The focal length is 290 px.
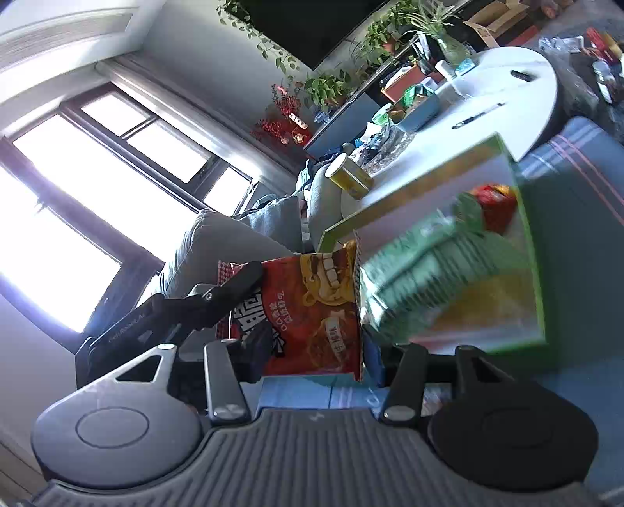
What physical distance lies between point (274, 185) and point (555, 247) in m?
2.036

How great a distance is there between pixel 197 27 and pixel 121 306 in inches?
79.30

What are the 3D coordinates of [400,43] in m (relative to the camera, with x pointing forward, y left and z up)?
(1.447, -0.549, 1.409)

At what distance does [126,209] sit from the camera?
4.364ft

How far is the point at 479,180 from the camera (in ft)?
0.789

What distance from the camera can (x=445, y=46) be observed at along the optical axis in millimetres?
632

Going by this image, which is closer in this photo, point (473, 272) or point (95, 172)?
point (473, 272)

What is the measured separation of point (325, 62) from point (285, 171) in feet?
2.898

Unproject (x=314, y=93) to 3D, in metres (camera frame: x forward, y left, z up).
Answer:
(1.756, 0.013, 1.132)

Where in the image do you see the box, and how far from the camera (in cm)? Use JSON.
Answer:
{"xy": [534, 273], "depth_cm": 12.3}

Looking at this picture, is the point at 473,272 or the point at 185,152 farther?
the point at 185,152

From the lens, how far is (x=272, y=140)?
205.9cm

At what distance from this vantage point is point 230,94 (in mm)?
1935

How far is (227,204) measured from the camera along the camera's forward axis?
1.851m

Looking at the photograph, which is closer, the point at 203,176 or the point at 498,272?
the point at 498,272

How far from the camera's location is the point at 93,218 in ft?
3.546

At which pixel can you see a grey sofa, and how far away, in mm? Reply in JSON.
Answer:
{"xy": [234, 242], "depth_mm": 491}

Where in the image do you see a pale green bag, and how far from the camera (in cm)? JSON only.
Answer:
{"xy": [429, 265], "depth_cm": 16.9}

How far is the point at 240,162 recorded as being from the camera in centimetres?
195.7

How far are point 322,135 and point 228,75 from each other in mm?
891

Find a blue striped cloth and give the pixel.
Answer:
[577,187]
